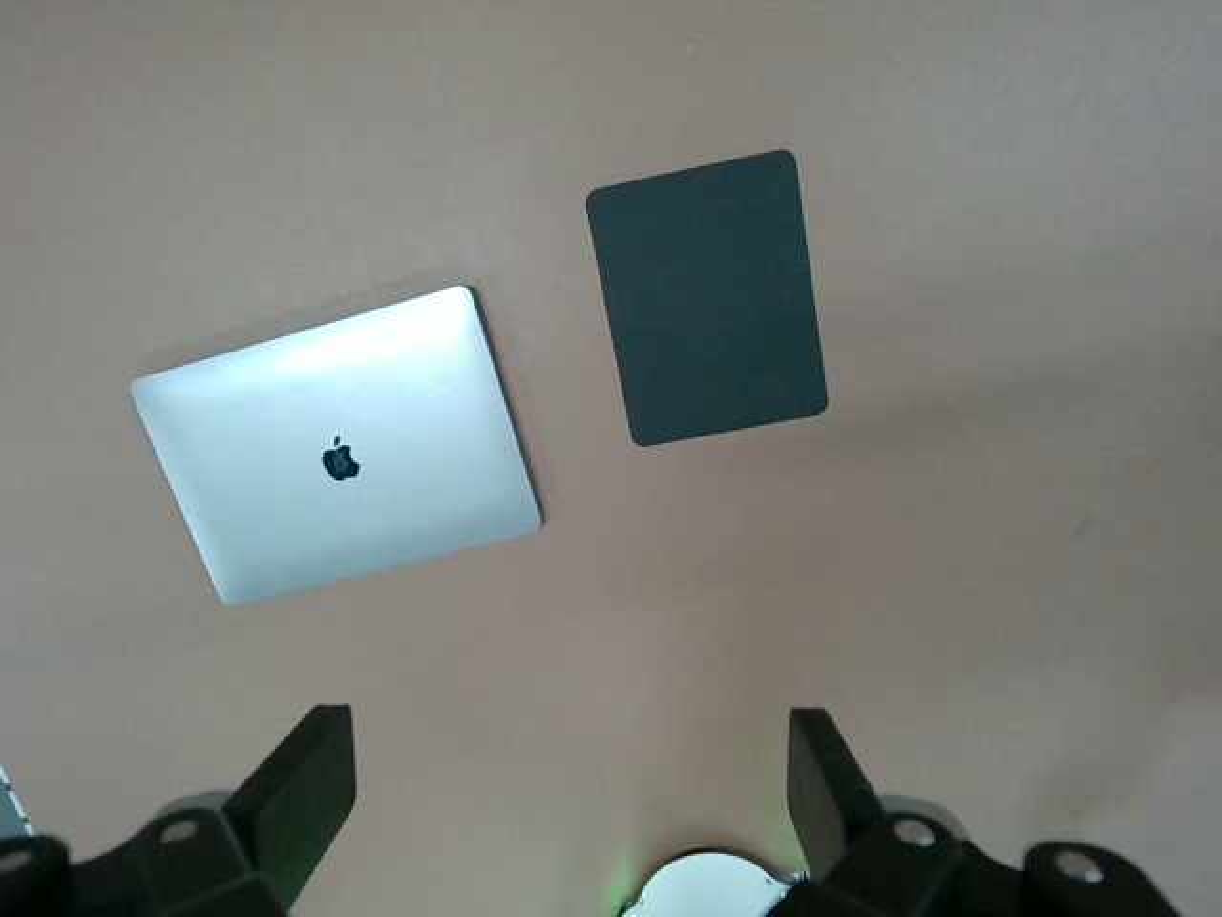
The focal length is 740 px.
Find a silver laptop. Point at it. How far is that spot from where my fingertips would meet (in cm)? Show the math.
Where the fingertips would meet: pixel (570, 746), depth ≈ 16.4 cm
Silver laptop: pixel (337, 449), depth ≈ 62.7 cm
Ahead = object depth - fingertip depth = 62.7 - 16.4 = 46.3 cm
Right of the fingertips ≈ -22.7 cm
Down from the fingertips ≈ -7.7 cm
Distance = √(ahead² + right² + down²) = √(46.3² + (-22.7)² + (-7.7)²) = 52.1 cm
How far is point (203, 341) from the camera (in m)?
0.615
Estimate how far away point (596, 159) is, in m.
0.571
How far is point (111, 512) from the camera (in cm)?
65.5
